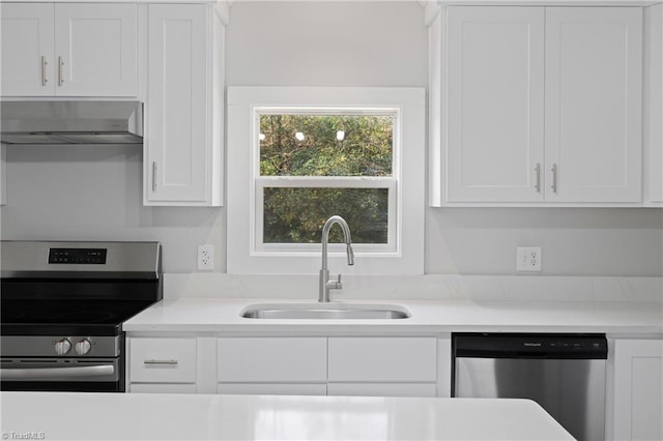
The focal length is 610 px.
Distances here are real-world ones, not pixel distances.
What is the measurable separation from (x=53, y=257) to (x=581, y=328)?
233 cm

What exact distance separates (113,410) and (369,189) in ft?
6.62

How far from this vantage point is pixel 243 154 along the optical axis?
2.92 metres

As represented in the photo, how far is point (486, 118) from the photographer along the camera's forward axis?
260 centimetres

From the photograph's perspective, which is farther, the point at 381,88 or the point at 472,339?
the point at 381,88

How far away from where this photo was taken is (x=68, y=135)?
2549 millimetres

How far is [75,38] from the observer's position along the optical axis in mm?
2596

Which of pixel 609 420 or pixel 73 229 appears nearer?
pixel 609 420

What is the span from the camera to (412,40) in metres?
2.93

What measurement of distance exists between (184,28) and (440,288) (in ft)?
5.44

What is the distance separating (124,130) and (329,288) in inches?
44.6

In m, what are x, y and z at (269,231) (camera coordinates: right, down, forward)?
(-0.31, 0.05, 3.03)

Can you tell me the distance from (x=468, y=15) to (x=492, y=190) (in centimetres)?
76

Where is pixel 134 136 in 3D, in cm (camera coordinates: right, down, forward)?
(-85, -36, 262)

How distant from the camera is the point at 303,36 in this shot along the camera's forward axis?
294 cm

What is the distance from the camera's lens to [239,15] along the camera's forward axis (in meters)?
2.93

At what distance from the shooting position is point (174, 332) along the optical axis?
90.9 inches

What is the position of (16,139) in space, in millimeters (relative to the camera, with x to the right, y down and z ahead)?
(-1416, -365, 2738)

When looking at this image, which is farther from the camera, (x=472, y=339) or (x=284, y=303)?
(x=284, y=303)

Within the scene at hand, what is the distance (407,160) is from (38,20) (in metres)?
1.74

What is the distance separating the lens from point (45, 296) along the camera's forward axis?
2850 mm
